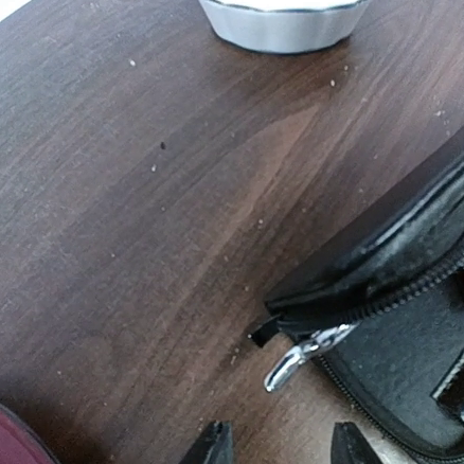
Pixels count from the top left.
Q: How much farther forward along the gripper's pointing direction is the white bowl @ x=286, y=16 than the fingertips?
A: Still 17.2 centimetres.
